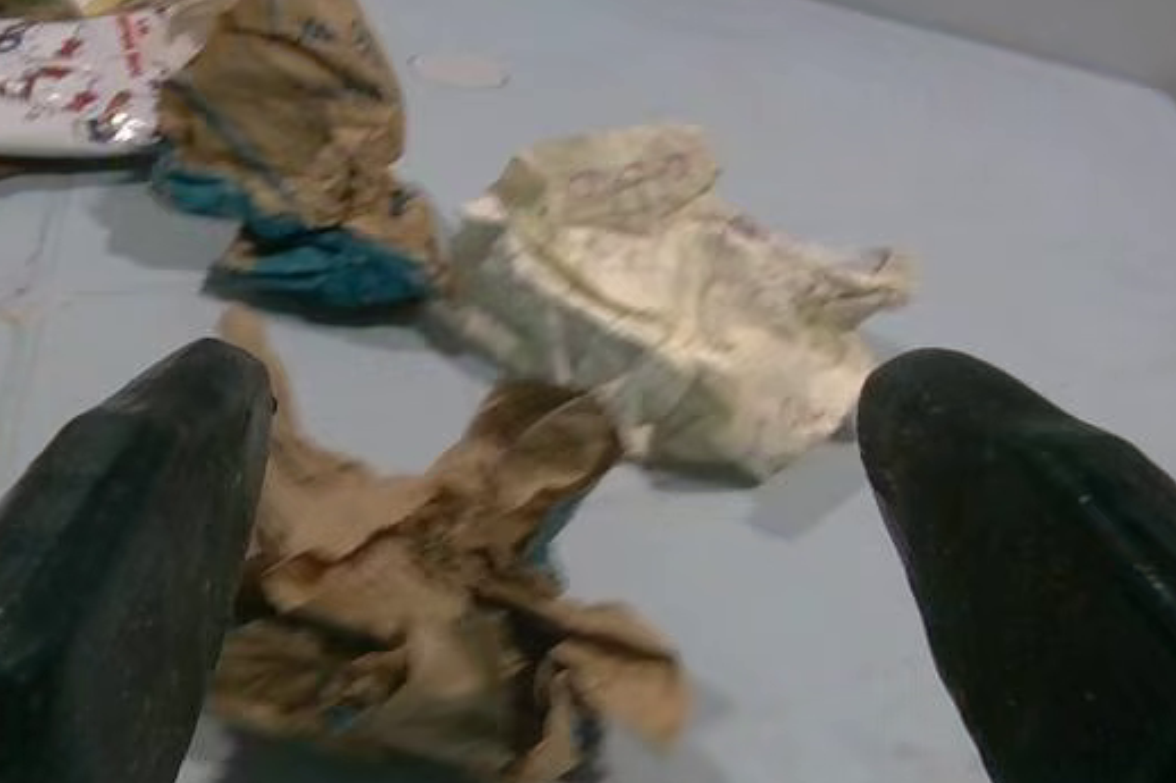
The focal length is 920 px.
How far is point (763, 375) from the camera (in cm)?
23.8
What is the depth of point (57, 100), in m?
0.314
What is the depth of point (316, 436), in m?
0.227
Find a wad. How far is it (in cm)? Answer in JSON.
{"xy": [432, 607], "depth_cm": 14.0}
